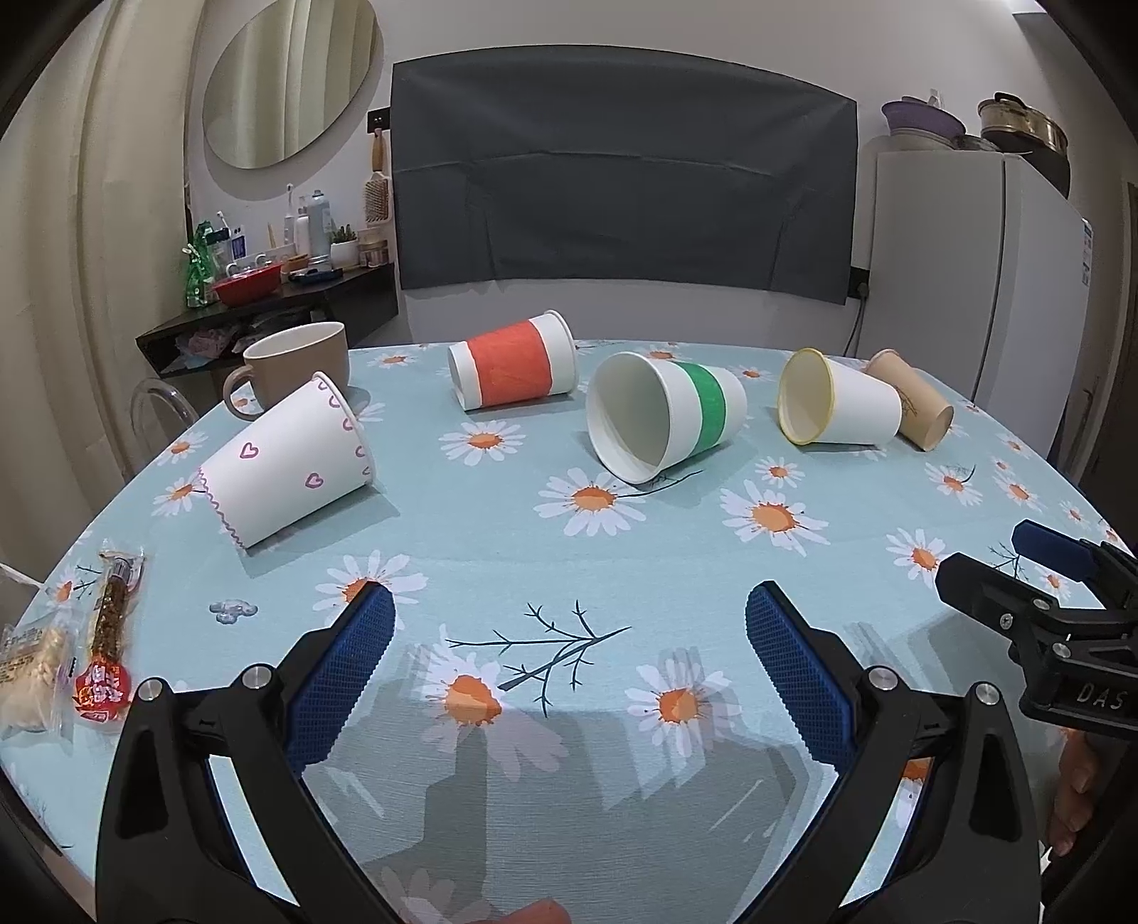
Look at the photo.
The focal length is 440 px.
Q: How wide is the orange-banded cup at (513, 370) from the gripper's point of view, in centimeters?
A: Approximately 6.1cm.
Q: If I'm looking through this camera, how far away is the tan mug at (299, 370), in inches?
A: Maybe 12.0in.
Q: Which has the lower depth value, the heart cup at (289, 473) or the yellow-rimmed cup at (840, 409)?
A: the heart cup
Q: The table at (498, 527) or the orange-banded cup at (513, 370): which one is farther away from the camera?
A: I'd go with the orange-banded cup.
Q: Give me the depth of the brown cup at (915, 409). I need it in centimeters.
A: Its depth is about 29.1cm.
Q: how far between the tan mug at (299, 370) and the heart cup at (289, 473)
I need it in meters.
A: 0.160m or so.
